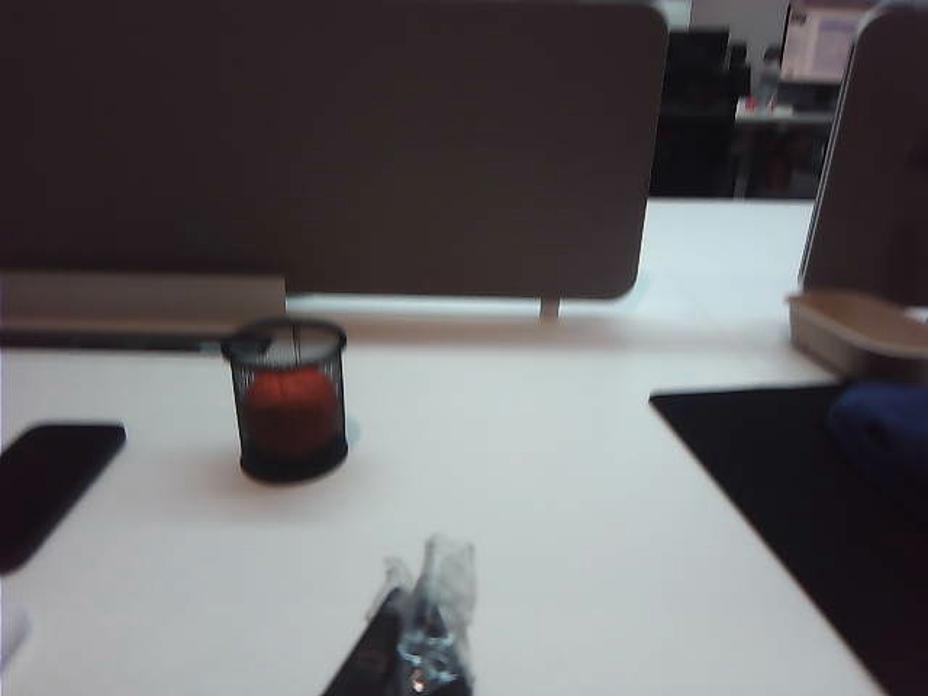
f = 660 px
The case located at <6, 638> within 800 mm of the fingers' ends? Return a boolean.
true

